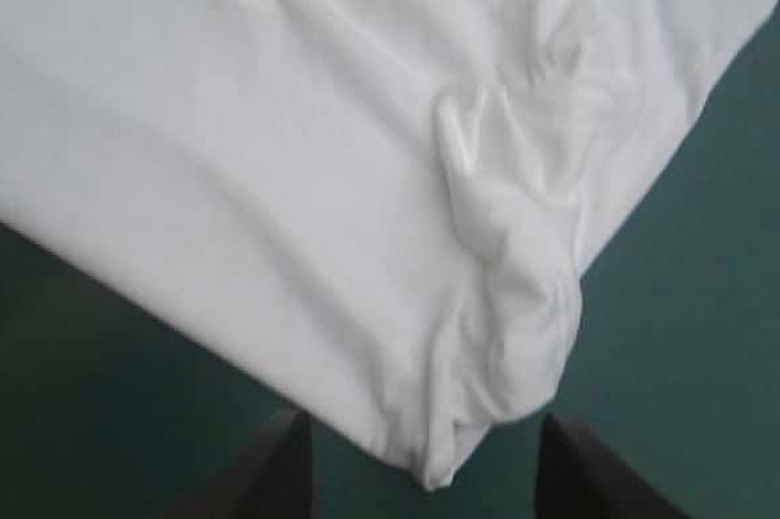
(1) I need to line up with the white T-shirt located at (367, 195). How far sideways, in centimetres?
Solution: 2.5 centimetres left, more or less.
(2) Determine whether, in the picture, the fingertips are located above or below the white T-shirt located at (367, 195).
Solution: In the picture, the fingertips are below the white T-shirt located at (367, 195).
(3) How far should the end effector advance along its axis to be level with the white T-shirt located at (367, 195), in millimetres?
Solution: The white T-shirt located at (367, 195): 195 millimetres.
